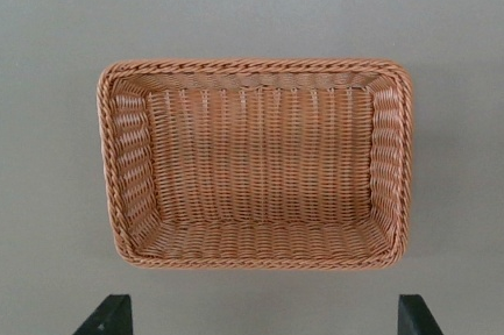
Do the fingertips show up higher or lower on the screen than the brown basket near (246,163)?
lower

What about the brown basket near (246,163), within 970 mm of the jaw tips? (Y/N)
Y

